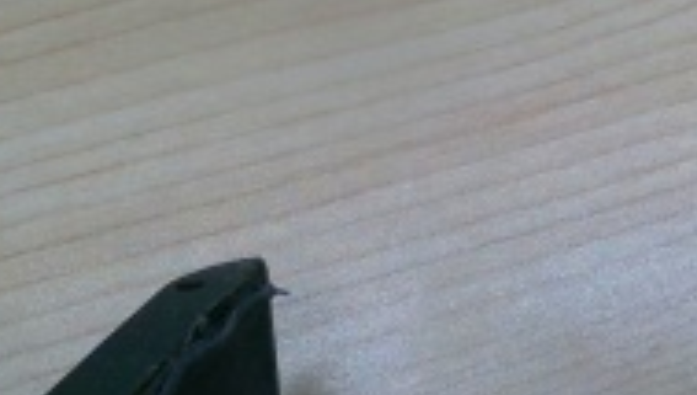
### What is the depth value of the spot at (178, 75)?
Estimated at 139mm.

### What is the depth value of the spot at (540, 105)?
Estimated at 126mm.

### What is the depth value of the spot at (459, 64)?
Estimated at 133mm.

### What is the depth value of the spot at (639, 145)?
Estimated at 119mm.

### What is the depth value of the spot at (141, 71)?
Estimated at 141mm.

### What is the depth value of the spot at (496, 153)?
Estimated at 122mm.

